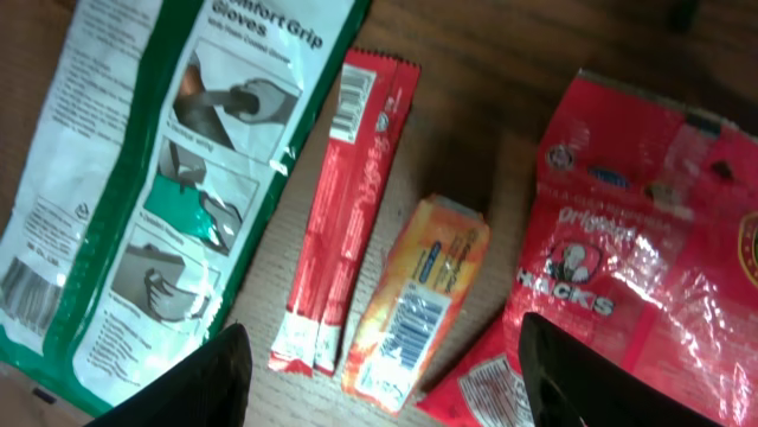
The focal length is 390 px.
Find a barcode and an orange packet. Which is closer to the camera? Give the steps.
Barcode: pixel (359, 77), depth ~ 16.8 cm
Orange packet: pixel (435, 259), depth ~ 12.4 cm
Depths: 12.4 < 16.8
Answer: orange packet
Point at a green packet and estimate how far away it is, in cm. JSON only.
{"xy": [193, 78], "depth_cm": 17.1}
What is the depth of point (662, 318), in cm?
12.6
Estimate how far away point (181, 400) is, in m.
0.062
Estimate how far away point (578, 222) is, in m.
0.131
